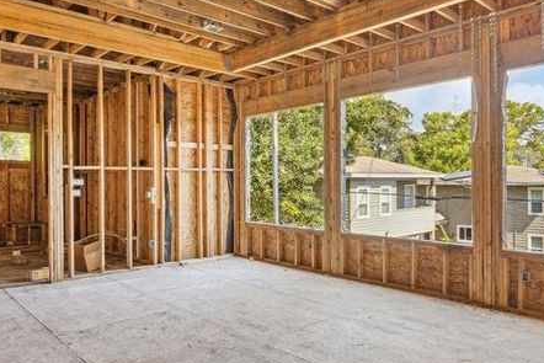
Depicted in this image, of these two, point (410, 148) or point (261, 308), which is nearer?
point (261, 308)

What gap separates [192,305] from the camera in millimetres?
5563

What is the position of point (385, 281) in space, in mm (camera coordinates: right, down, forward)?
(1743, 1528, 6568)

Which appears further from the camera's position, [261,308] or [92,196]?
[92,196]

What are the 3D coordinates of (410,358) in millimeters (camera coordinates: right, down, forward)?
(1235, 1577, 3803)

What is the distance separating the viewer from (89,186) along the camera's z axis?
11.1 metres

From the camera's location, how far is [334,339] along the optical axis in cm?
432

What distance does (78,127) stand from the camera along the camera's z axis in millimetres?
11340

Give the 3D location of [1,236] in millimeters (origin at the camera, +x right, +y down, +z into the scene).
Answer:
(-6913, 1466, 11587)

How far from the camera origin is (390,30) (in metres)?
6.48

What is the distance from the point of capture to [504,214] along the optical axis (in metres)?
5.25

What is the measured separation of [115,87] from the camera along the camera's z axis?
32.6 feet

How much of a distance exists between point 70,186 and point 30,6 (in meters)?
2.74

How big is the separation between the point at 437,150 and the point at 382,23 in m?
13.8

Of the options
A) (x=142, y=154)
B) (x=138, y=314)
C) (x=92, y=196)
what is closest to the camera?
(x=138, y=314)

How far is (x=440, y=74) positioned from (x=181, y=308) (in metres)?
4.62

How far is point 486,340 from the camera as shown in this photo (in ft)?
13.9

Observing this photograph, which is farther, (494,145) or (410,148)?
(410,148)

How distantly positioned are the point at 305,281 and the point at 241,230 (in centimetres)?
277

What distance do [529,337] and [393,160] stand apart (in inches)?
513

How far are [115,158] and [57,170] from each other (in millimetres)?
2795

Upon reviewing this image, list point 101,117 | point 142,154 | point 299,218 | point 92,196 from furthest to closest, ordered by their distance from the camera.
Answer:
1. point 299,218
2. point 92,196
3. point 142,154
4. point 101,117

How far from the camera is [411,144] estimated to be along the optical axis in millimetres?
17685
